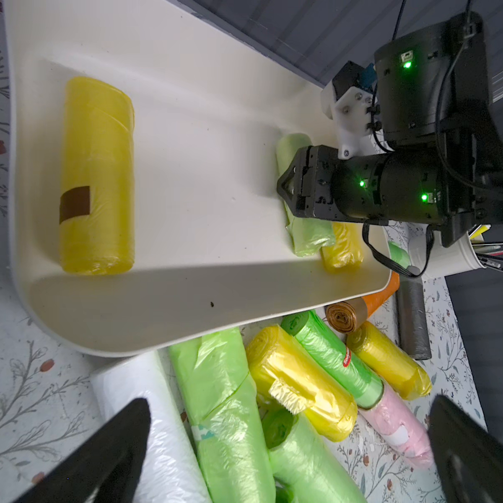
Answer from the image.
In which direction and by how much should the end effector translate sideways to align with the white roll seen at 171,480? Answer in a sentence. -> The sideways correction needed to align the end effector with the white roll seen at 171,480 is 7.2 cm to the left.
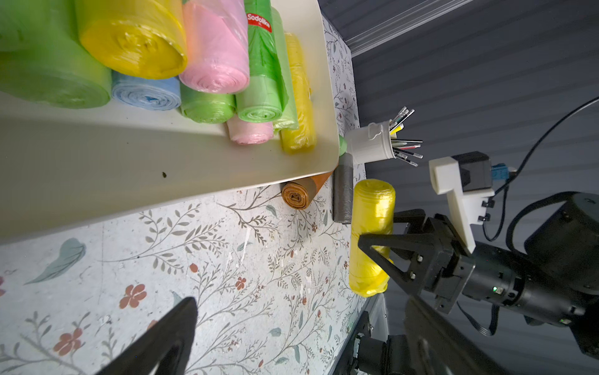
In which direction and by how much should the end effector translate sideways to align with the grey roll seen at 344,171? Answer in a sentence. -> The sideways correction needed to align the end effector with the grey roll seen at 344,171 is 9.9 cm to the right.
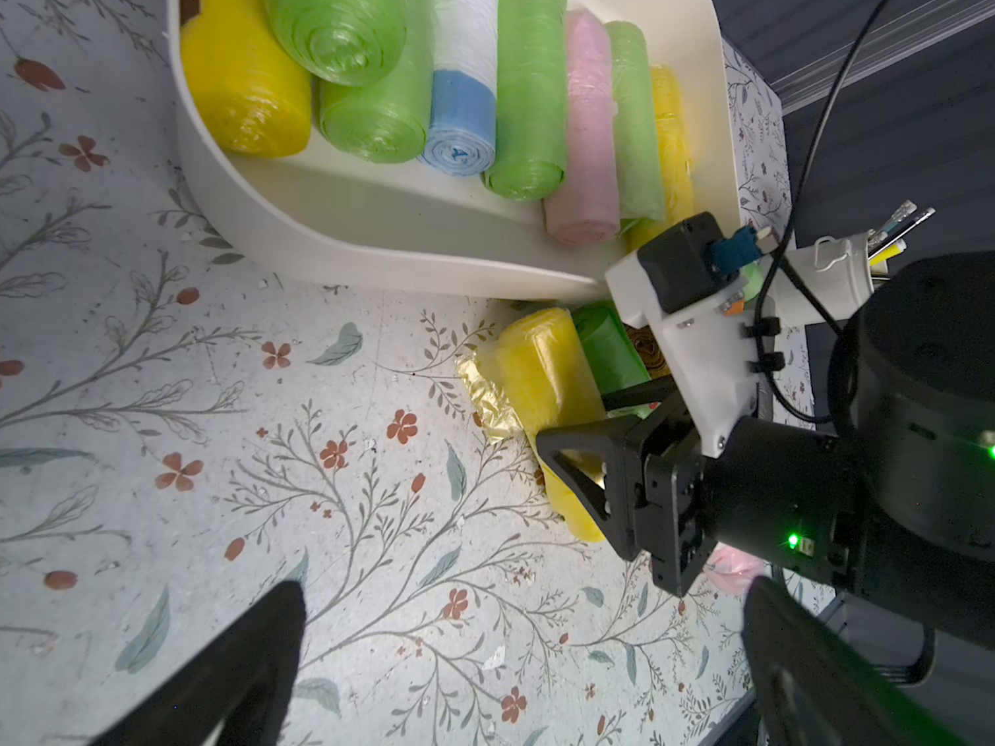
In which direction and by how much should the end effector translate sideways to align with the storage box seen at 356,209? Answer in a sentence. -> The sideways correction needed to align the end effector with the storage box seen at 356,209 is 8.2 cm to the left.
